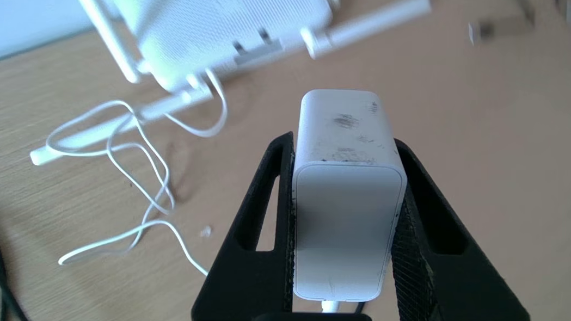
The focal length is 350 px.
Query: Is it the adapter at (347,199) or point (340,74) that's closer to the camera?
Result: I'd say the adapter at (347,199).
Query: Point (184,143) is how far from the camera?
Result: 38.6 cm or so.
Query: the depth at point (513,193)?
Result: The camera is 38.4 cm from point (513,193).
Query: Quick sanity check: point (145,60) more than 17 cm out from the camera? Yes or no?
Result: Yes
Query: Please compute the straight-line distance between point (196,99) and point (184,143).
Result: 4.8 cm
